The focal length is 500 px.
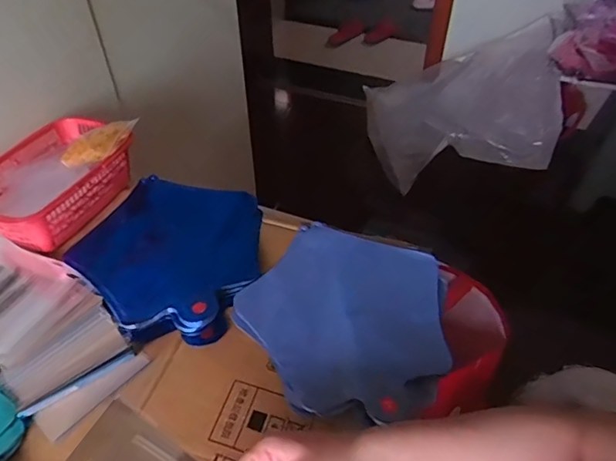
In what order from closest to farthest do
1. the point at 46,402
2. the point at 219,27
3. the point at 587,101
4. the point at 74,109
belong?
the point at 46,402 → the point at 74,109 → the point at 219,27 → the point at 587,101

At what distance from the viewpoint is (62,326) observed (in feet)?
1.848

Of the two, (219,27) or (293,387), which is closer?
(293,387)

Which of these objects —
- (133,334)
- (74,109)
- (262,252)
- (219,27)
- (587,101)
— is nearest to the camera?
(133,334)

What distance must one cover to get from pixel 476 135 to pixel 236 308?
1.454 m

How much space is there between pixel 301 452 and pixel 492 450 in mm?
157

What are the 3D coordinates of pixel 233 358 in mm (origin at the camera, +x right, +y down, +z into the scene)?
(-81, 138, 543)

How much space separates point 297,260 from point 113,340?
23.2 centimetres

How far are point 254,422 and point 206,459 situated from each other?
56 mm

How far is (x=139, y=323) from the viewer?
1.831 feet

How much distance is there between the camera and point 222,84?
137.7cm

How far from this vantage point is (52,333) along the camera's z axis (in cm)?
55.7

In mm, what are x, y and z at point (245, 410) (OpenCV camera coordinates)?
(-64, 182, 506)

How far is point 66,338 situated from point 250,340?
20.4 centimetres

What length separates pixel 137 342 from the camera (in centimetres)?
55.2

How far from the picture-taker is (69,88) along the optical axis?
0.818 m

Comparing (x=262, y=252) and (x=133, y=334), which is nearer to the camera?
(x=133, y=334)

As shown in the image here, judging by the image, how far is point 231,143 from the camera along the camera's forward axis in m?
1.479

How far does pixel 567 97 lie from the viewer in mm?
1985

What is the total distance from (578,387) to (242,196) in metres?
0.662

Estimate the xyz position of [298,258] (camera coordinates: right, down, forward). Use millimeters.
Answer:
(-12, 36, 634)

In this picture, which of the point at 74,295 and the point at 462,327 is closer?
the point at 74,295

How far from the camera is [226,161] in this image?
149.2 centimetres
